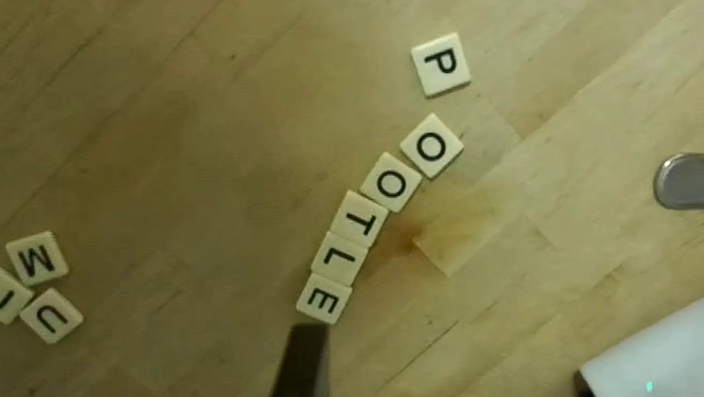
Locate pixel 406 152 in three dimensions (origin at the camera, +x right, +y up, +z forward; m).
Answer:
(0.021, 0.017, 0.304)

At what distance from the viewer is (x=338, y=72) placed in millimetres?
299

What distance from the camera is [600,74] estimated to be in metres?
0.30

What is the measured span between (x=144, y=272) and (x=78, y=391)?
2.54 inches

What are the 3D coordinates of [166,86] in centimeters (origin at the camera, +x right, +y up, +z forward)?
(-6.9, 4.1, 30.0)

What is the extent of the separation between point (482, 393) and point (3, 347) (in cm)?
20.7

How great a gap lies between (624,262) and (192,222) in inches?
7.07

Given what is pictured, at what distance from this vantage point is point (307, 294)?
32.0 cm

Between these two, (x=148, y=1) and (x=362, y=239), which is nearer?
(x=148, y=1)

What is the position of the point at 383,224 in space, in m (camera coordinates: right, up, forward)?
(0.013, -0.011, 0.316)

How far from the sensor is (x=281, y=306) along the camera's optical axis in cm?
32.6

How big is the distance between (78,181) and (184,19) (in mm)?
76

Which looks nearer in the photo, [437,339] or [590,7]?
[590,7]

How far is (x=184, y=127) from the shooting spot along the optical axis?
11.97 inches

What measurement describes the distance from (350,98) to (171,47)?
0.224 feet

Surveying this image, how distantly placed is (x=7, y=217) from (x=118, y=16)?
9.2cm

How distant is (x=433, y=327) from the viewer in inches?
12.98

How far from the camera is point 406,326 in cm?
32.9

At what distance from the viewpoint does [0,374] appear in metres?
0.33

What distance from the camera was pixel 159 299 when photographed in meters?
0.32

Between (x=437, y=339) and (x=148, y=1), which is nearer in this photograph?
(x=148, y=1)
